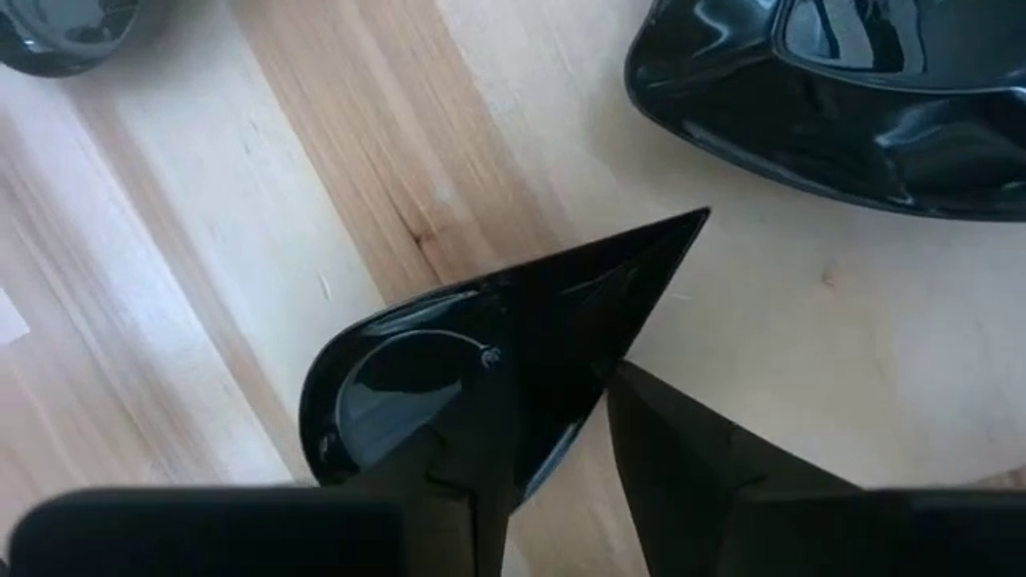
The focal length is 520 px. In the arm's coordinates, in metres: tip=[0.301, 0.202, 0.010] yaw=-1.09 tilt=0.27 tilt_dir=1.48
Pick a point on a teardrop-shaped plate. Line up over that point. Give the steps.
Teardrop-shaped plate: pixel (539, 322)
Where the gripper would land: (563, 379)
Error right in the image ≈ -0.003 m
Error up in the image ≈ 0.016 m
Image right, in the arm's axes = (cos(yaw), sin(yaw)) = (cos(-1.09), sin(-1.09)) = (0.462, -0.887)
Image up, in the arm's axes = (-sin(yaw), cos(yaw)) = (0.887, 0.462)
Move = error right · image right + error up · image up = -0.003 · (0.462, -0.887) + 0.016 · (0.887, 0.462) = (0.013, 0.010) m
New position = tip + move = (0.301, 0.202) + (0.013, 0.010) = (0.314, 0.212) m
Length of the move = √(0.013² + 0.010²) = 0.016 m
Lined up already (within 0.02 m)? 0.016 < 0.02, so yes
